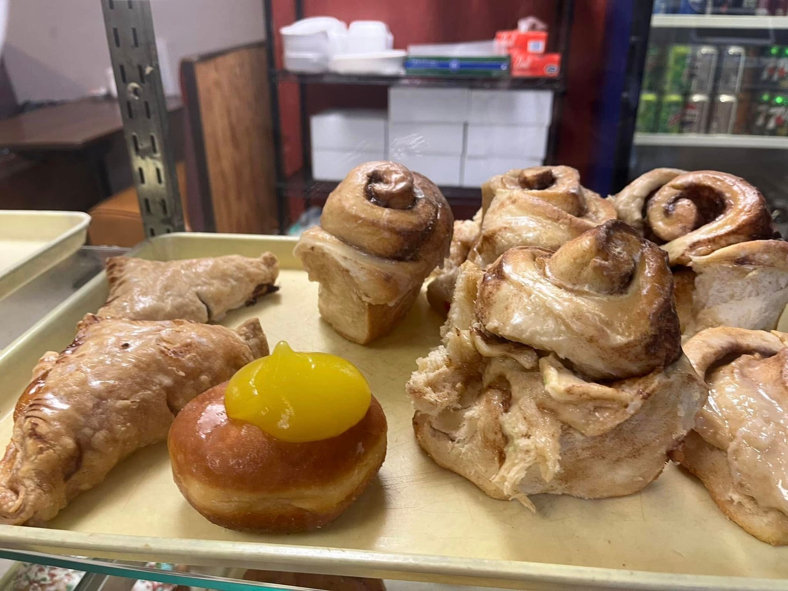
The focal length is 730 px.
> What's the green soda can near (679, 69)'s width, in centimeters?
7.8 centimeters wide.
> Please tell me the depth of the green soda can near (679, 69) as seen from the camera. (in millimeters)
About 2196 millimeters.
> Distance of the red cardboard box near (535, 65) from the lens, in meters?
That's 2.089 meters.
